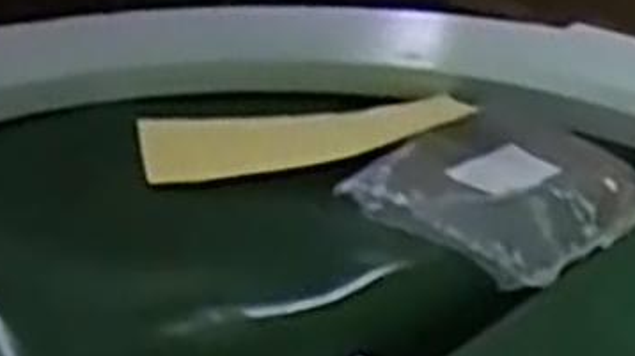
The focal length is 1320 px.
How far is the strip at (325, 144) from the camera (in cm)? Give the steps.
Endpoints: (138, 144), (474, 114)
Actual size ≈ 28.4 cm
Size in the image = sqrt((474 - 138)^2 + (144 - 114)^2) = 337 px
Distance = focal length * actual size / size in the image = 1320 * 28.4 / 337 = 111.2 cm
